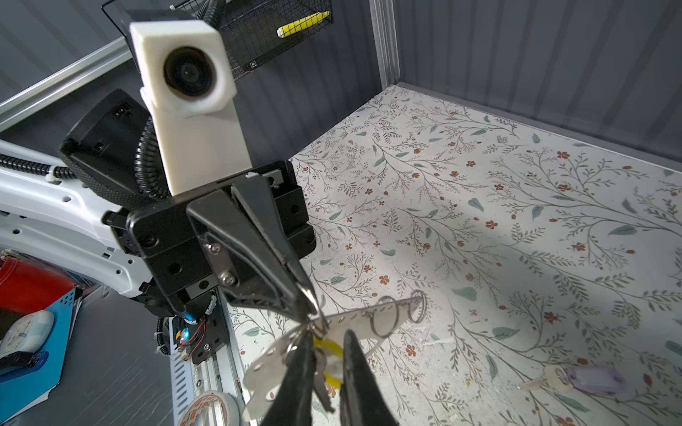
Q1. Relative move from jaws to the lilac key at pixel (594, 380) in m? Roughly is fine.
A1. right 0.29, then down 0.19, then forward 0.10

